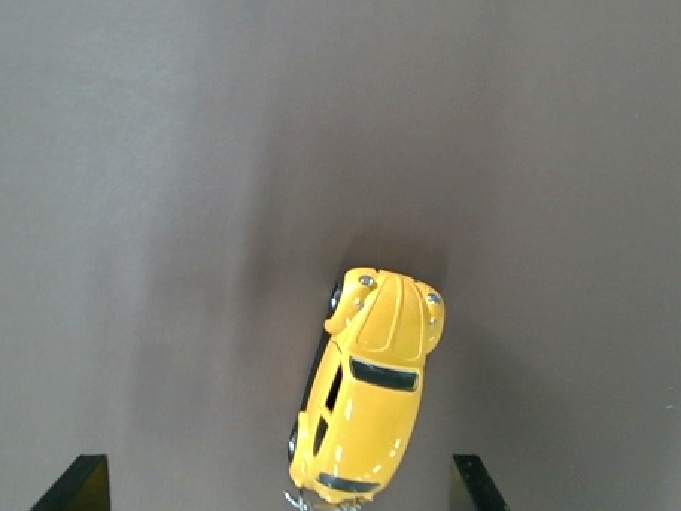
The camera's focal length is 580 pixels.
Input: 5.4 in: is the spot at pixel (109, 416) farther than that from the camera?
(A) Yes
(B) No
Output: A
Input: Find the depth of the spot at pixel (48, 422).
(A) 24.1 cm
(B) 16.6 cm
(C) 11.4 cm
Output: A
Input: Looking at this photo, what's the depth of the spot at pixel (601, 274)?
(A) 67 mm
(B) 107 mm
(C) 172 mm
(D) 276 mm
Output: D
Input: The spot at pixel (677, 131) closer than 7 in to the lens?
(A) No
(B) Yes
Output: A
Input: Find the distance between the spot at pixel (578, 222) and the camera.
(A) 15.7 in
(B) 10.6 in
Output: B
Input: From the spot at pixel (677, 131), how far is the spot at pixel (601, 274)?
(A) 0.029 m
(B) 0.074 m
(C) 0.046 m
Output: B
